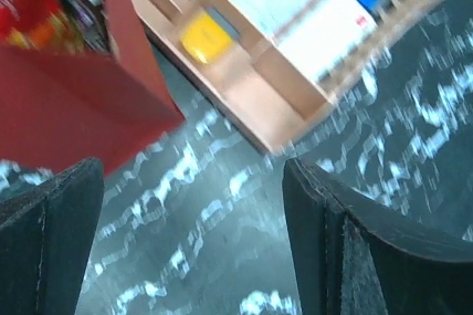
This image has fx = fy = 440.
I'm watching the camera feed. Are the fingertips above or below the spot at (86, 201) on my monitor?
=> In the image, the fingertips are above the spot at (86, 201).
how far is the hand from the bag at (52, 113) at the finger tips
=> It measures 0.140 m.
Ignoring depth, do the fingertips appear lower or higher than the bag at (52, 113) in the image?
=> In the image, the fingertips appear lower than the bag at (52, 113).
